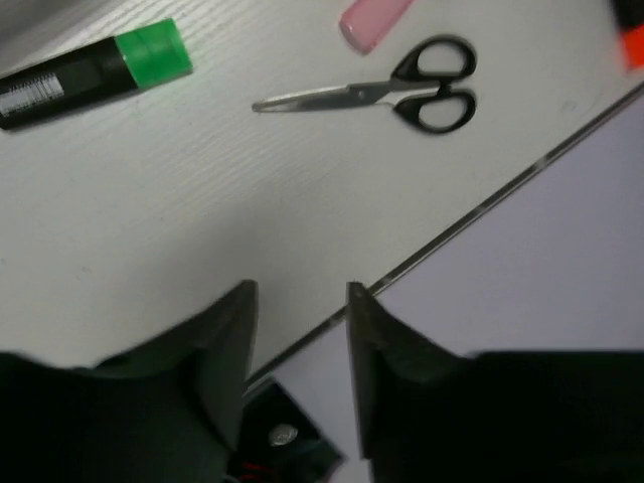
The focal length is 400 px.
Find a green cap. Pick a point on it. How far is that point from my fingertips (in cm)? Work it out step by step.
Where the fingertips would meet: pixel (300, 289), depth ≈ 14.9 cm
Green cap: pixel (153, 49), depth ≈ 20.7 cm
Forward = object depth − fingertip depth = 20.7 − 14.9 = 5.8 cm
Right of the fingertips ≈ -8.0 cm
Down from the fingertips ≈ -12.0 cm
Total distance = √(forward² + right² + down²) = √(5.8² + (-8.0)² + (-12.0)²) = 15.5 cm
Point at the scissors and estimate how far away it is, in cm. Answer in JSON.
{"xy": [408, 77], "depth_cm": 26.3}
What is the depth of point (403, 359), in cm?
7.5
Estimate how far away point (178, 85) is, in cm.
22.9
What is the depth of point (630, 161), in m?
0.349
